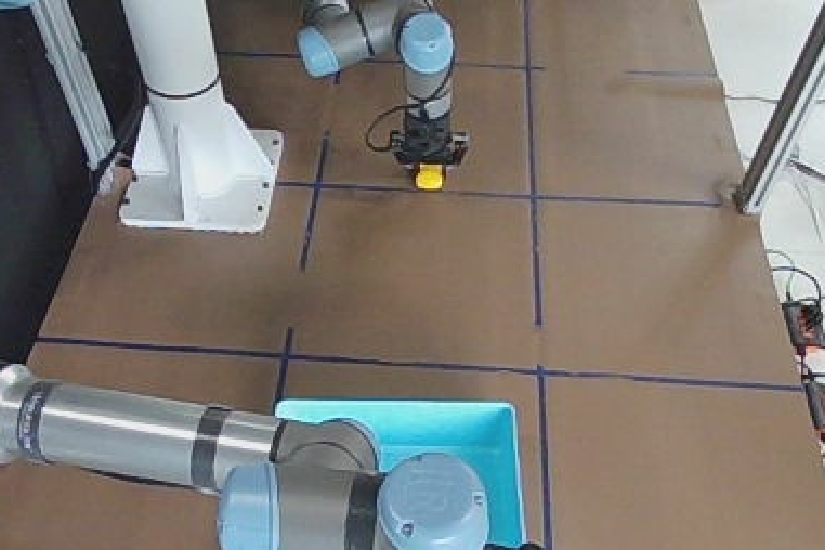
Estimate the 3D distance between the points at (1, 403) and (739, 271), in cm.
115.7
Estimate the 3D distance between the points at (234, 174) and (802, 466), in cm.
104.8
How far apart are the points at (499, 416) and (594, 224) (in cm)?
51.2
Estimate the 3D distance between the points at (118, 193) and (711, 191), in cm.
108.7
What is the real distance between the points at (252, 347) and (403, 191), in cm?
43.6
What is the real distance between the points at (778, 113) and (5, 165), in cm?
127.1
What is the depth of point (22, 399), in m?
0.72
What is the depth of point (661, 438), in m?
1.17
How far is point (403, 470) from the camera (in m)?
0.56
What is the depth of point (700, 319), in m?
1.30
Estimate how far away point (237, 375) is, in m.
1.23
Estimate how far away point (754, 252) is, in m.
1.39
